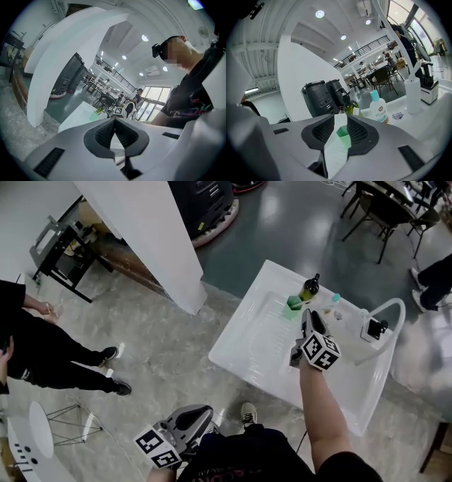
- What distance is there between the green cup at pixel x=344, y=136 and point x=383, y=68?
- Around 1.20 metres.
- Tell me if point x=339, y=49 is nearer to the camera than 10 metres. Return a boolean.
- True
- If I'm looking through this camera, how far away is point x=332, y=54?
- Around 5.18 metres.
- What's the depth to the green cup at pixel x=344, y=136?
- Around 0.14 metres.
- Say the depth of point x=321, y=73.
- Around 2.14 metres.
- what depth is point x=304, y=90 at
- Around 0.98 metres.
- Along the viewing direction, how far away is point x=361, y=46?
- Around 4.18 metres.
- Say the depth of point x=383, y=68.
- Around 0.82 metres.
